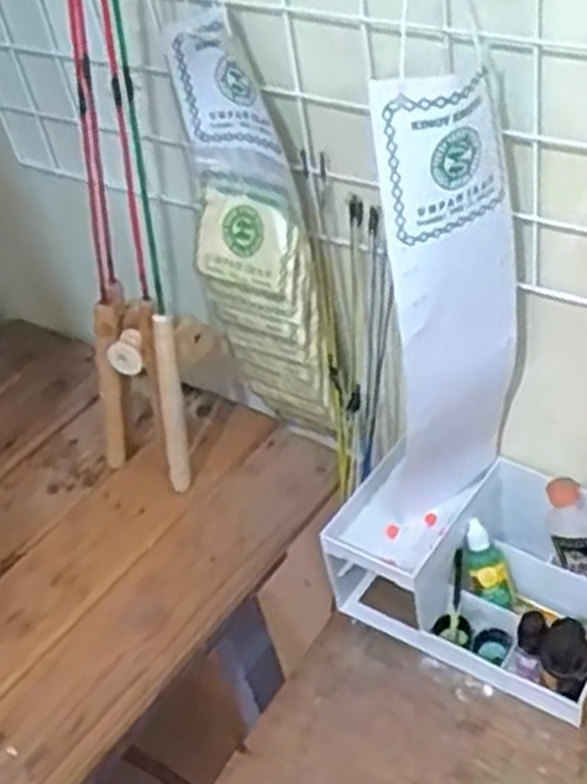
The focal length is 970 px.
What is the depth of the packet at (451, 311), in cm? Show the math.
Edge pixels: (432, 75), (470, 481)
Real size ≈ 28.2 cm
Apparent size = √((470 − 432)² + (481 − 75)²) = 408 px
Distance from the camera = focal length × real size / apparent size = 970 × 28.2 / 408 = 67.0 cm
